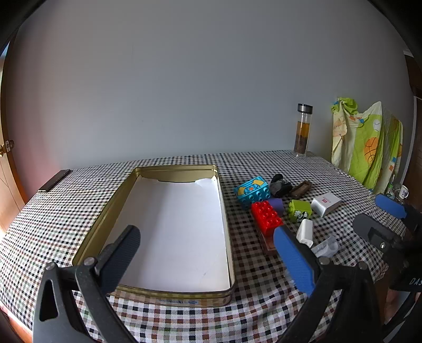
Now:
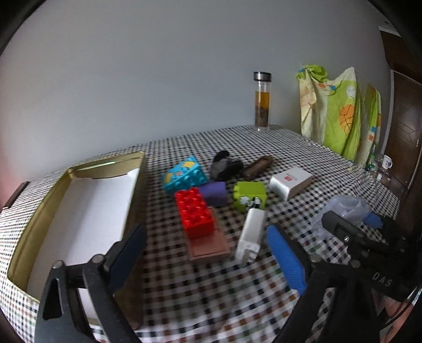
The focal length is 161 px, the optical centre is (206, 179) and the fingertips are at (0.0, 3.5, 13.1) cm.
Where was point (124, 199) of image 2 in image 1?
[201, 203]
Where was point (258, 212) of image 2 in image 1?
[309, 222]
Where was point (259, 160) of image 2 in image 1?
[302, 184]
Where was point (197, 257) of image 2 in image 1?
[271, 249]
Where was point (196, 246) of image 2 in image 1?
[269, 242]
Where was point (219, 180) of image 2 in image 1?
[276, 197]
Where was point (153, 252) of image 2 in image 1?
[234, 246]
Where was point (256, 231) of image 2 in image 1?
[309, 233]
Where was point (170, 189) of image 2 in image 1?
[244, 200]
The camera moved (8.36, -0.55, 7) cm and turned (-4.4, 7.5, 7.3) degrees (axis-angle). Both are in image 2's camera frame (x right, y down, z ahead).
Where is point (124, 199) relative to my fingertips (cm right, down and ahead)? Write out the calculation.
In image 1: (201, 203)
Lens distortion: too large to triangulate
Depth by eye ~ 23.7 cm
Right of the camera ~ -13.4 cm
Down from the camera ~ 3.1 cm
From the fingertips = (right, down, depth) - fingertips = (-13.4, 3.1, 23.7) - (0.0, 3.5, 13.1) = (-13.4, -0.4, 10.6) cm
Between the fingers? no
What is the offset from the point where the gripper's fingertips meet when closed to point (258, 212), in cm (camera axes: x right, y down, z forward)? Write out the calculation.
In image 1: (309, 222)
Lens distortion: too large to triangulate
Depth by eye ~ 16.6 cm
Right of the camera ~ 5.6 cm
Down from the camera ~ 3.5 cm
From the fingertips = (right, down, depth) - fingertips = (5.6, 3.5, 16.6) - (0.0, 3.5, 13.1) = (5.6, 0.0, 3.5) cm
Between the fingers? no
